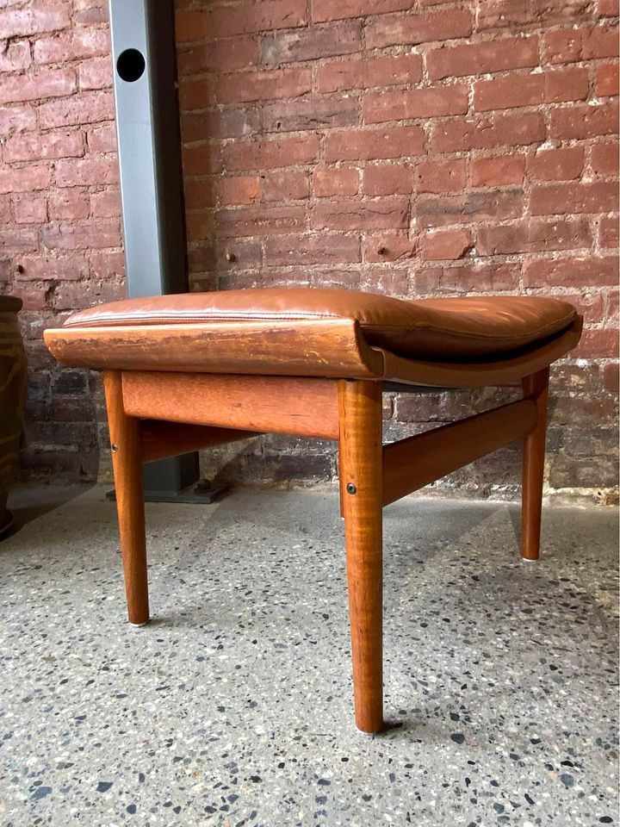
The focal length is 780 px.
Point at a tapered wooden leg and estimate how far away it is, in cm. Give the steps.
Position in the image: (364, 543)
Edges: (359, 382), (369, 731)
Size in the image = √((369 − 359)² + (731 − 382)²) = 349 px
Actual size ≈ 37.1 cm
Depth = focal length × actual size / size in the image = 780 × 37.1 / 349 = 82.9 cm
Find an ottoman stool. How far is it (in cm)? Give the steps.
Position in the image: (325, 400)
Edges: (49, 348), (544, 417)
Size in the image = √((544 − 49)² + (417 − 348)²) = 500 px
Actual size ≈ 56.6 cm
Depth = focal length × actual size / size in the image = 780 × 56.6 / 500 = 88.3 cm
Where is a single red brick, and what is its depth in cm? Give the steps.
Position in the image: (487, 132)
Edges: (430, 139), (544, 126)
Size in the image = √((544 − 430)² + (139 − 126)²) = 115 px
Actual size ≈ 22.3 cm
Depth = focal length × actual size / size in the image = 780 × 22.3 / 115 = 151.3 cm
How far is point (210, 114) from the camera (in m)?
1.64
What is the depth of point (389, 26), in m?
1.52
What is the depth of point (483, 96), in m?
1.50
